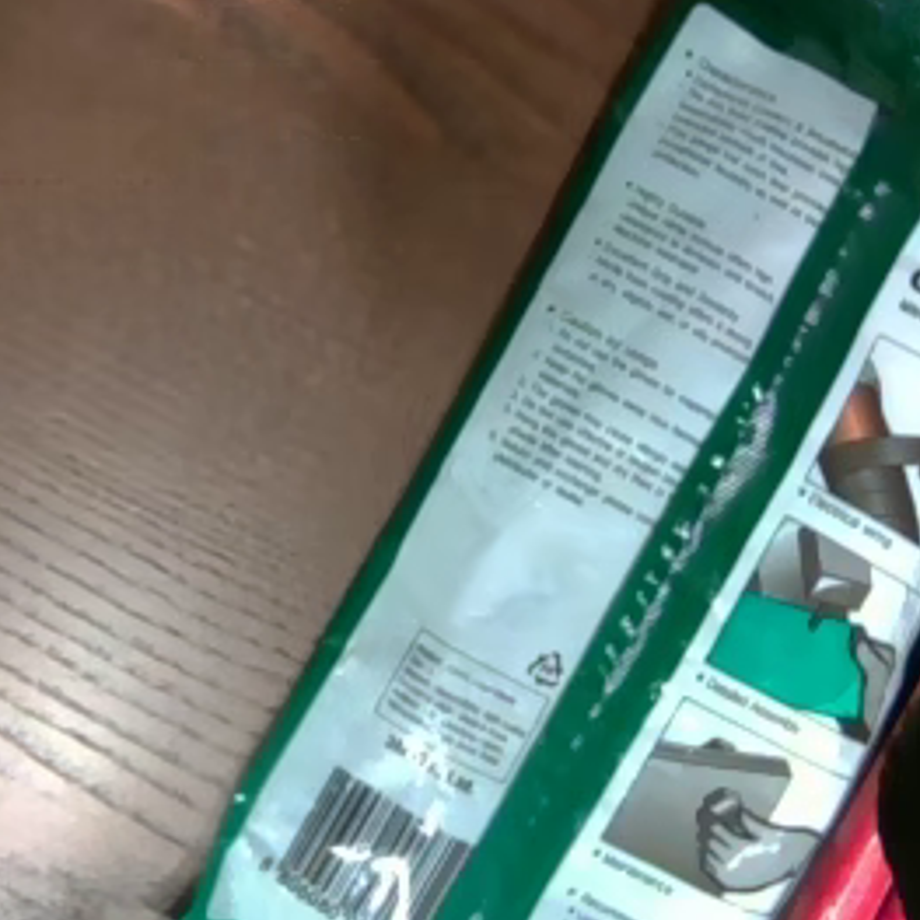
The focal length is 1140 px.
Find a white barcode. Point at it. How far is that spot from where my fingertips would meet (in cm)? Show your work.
Where the fingertips would meet: pixel (399, 756), depth ≈ 9.5 cm
White barcode: pixel (369, 865), depth ≈ 26.0 cm
Forward = object depth − fingertip depth = 26.0 − 9.5 = 16.5 cm
Right of the fingertips ≈ -0.9 cm
Down from the fingertips ≈ 8.4 cm
Straight-line distance = √(forward² + right² + down²) = √(16.5² + (-0.9)² + 8.4²) = 18.5 cm
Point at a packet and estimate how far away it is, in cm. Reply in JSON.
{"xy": [904, 180], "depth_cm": 26.4}
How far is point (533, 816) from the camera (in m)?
0.260
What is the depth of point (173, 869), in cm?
27.5
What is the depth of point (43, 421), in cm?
26.9
